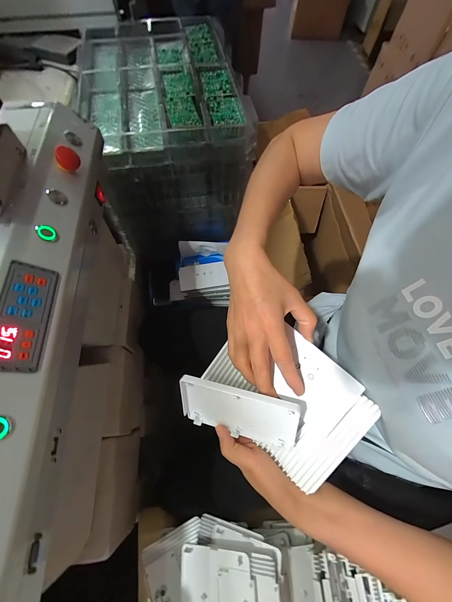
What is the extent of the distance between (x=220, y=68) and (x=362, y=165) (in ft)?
1.64

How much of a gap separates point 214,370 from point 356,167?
0.30 metres

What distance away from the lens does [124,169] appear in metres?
0.52

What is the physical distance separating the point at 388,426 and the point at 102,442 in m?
0.50

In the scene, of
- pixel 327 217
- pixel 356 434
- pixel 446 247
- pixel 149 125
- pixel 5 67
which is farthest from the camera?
pixel 327 217

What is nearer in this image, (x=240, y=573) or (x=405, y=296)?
(x=405, y=296)

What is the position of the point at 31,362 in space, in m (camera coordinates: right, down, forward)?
(-0.190, 0.062, 0.222)

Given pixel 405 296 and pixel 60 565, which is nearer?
pixel 405 296

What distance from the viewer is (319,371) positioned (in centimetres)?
27.2

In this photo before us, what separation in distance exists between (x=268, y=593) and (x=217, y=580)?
8.4 cm

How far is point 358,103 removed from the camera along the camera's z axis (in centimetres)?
28.3

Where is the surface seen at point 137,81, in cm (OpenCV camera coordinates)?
(-20.6, -49.9, 59.0)

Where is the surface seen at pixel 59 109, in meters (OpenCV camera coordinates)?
(-0.246, -0.278, 0.369)

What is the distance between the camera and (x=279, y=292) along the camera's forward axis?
10.46 inches

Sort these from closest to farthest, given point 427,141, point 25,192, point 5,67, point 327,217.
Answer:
point 427,141 < point 25,192 < point 5,67 < point 327,217

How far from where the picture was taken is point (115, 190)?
55.1cm

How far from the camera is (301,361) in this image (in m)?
0.28

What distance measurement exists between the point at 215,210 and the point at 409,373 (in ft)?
1.92

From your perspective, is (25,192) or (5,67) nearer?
(25,192)

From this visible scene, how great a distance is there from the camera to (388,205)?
269 millimetres

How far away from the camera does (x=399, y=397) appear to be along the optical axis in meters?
0.20

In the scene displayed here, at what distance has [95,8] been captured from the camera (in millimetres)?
649

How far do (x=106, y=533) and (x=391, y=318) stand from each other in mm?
576
